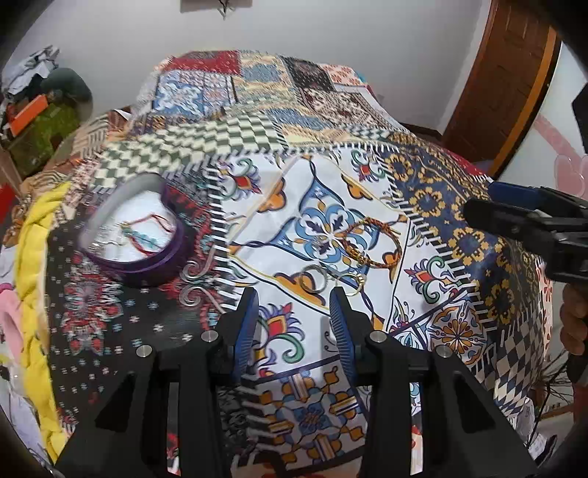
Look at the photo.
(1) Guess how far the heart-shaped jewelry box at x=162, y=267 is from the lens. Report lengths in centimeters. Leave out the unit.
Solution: 14.2
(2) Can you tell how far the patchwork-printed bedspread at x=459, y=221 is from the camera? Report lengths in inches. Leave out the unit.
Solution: 7.4
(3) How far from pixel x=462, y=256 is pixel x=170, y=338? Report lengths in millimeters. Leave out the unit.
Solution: 248
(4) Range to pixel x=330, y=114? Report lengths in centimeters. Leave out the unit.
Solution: 51.5
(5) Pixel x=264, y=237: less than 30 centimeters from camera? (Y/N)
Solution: Y
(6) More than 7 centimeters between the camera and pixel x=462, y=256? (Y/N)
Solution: Y
